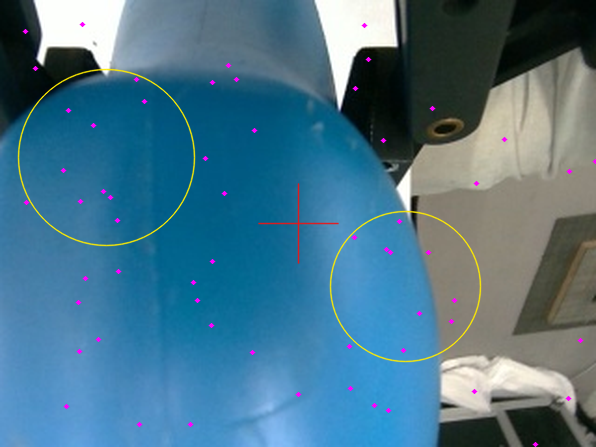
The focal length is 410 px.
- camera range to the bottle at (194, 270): 4.5 centimeters
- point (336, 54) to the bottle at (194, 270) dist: 24.0 centimeters
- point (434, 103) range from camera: 6.8 centimeters
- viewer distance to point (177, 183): 4.9 centimeters
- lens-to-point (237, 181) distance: 4.9 centimeters
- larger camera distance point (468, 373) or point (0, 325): Point (468, 373)
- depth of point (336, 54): 25.5 centimeters
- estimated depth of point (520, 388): 164.0 centimeters
